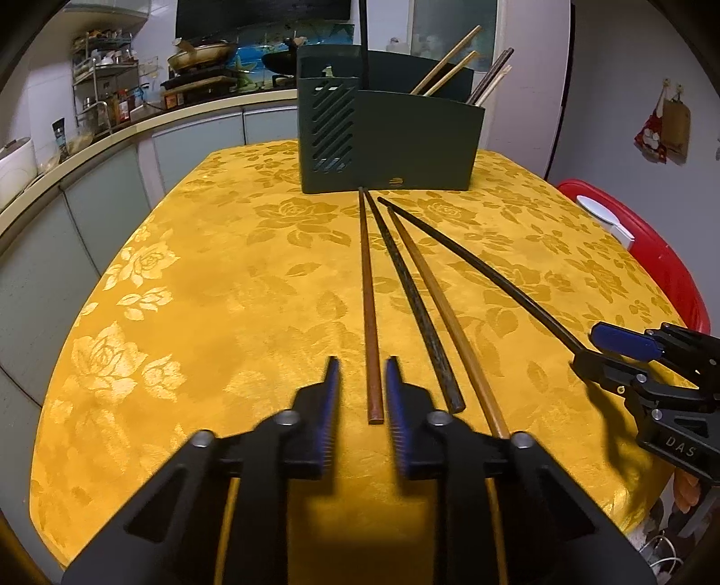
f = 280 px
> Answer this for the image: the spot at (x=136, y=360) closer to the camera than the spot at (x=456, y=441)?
no
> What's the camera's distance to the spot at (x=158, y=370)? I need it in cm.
12.1
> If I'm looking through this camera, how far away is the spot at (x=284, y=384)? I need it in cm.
12.4
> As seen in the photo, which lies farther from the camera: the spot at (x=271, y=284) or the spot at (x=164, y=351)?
spot at (x=271, y=284)
